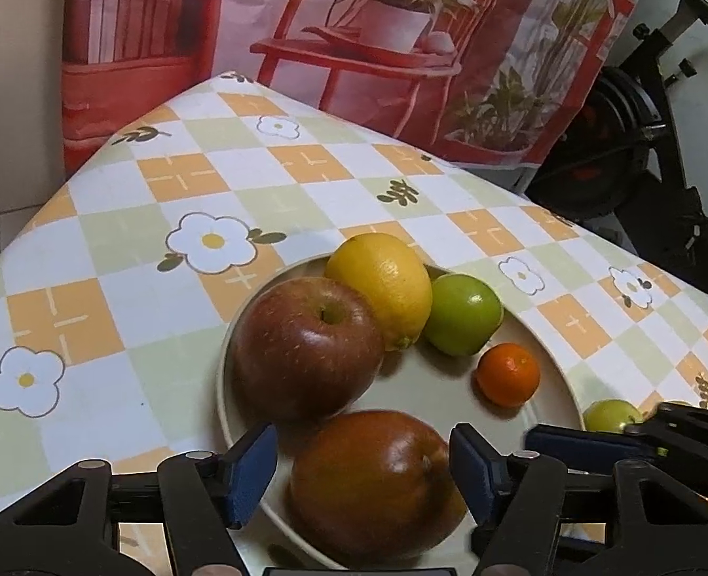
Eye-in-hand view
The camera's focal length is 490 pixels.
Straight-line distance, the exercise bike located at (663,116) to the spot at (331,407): 137 centimeters.
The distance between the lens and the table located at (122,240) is 27 centimeters.
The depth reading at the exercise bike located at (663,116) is 111 centimeters.
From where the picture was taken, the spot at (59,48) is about 70 centimeters away.
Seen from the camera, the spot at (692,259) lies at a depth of 111 centimeters.
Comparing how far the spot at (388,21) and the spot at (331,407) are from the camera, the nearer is the spot at (331,407).
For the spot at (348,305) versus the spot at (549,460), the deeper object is the spot at (348,305).
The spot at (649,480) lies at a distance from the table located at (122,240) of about 29 centimeters.
